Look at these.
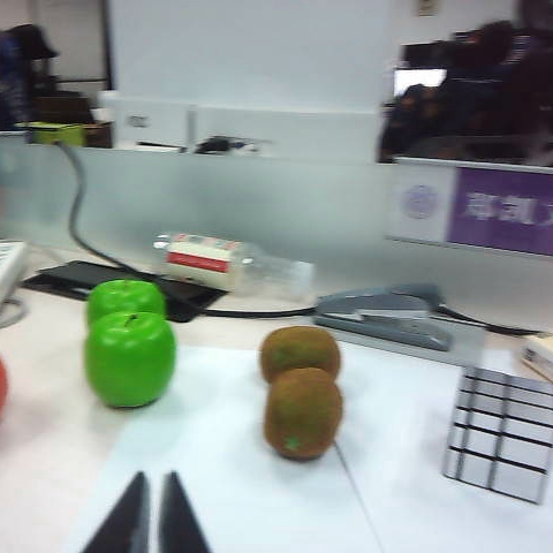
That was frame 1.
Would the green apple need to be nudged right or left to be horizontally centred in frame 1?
right

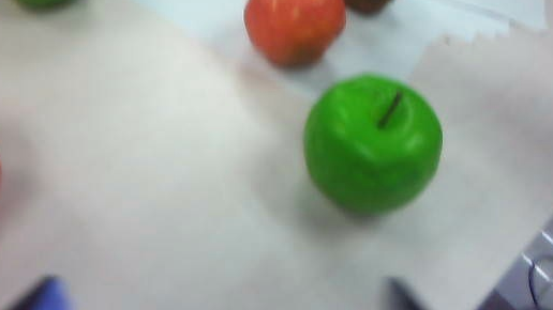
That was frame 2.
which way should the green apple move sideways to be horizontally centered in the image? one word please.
left

